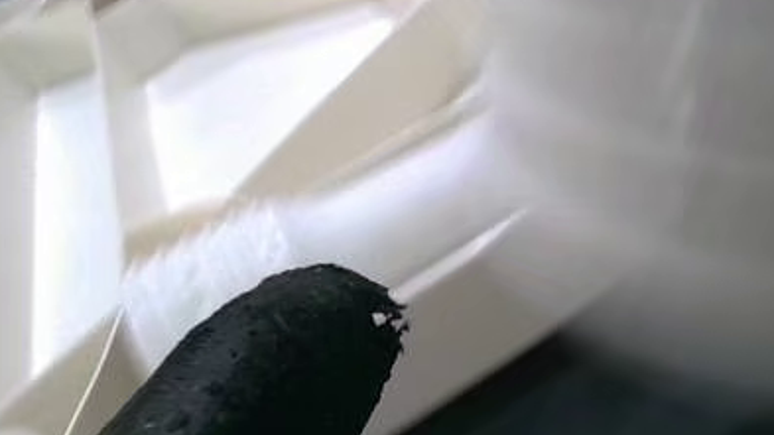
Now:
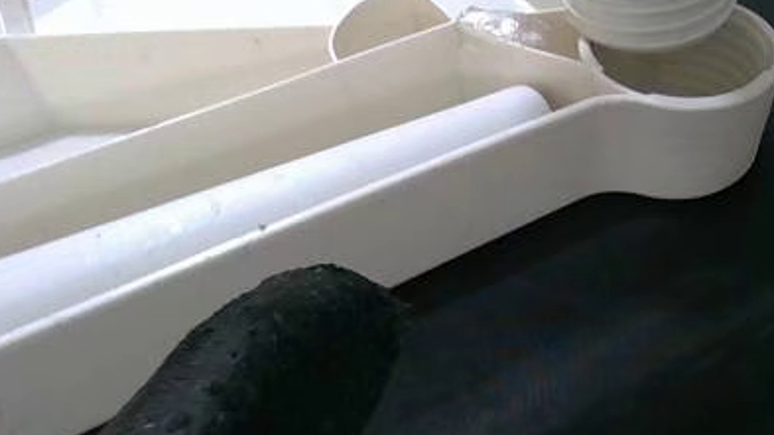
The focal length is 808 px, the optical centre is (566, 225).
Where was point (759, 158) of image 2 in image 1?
out of view
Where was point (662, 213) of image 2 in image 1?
out of view
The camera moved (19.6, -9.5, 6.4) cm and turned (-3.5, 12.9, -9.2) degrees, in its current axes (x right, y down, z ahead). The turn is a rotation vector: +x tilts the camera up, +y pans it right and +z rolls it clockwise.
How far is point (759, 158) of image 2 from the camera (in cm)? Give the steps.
In image 1: out of view, so can't triangulate
Estimated depth ≈ 23.4 cm
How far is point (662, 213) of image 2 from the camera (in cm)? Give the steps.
In image 1: out of view, so can't triangulate
Estimated depth ≈ 22.0 cm
